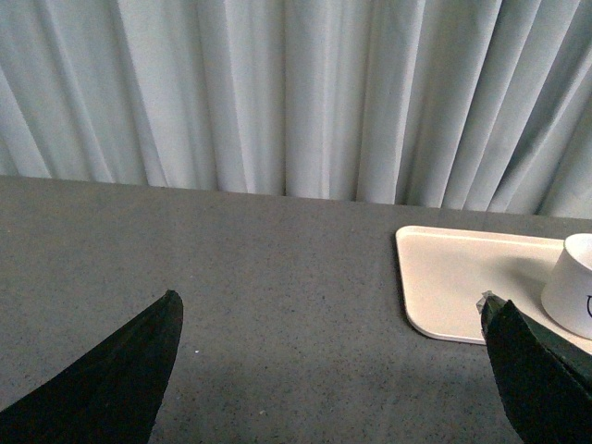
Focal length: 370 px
Side offset from my fingertips to the mug at x=566, y=298? Answer: Right by 274 millimetres
how far till the fingertips are even with the mug at x=566, y=298 Answer: About 215 millimetres
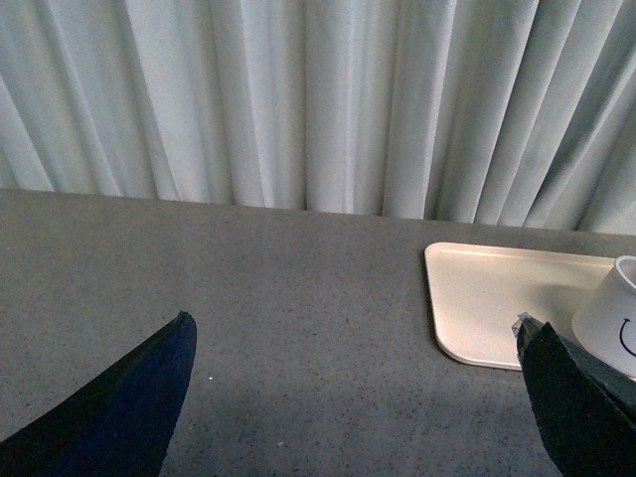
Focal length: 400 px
Side offset from my fingertips to the mug at x=603, y=325? Answer: Right by 268 millimetres
how far till the fingertips are even with the mug at x=603, y=325 Answer: About 211 millimetres
